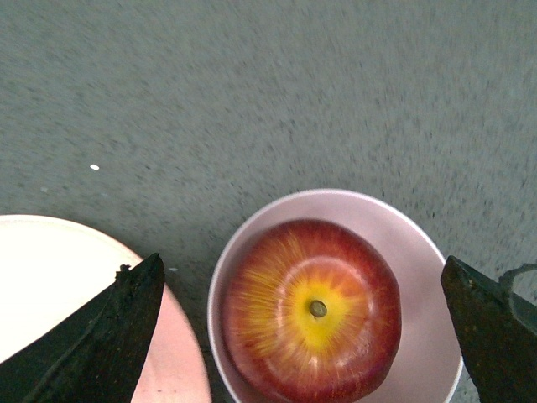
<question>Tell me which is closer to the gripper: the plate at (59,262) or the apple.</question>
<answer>apple</answer>
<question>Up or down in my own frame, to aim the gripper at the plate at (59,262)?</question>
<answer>down</answer>
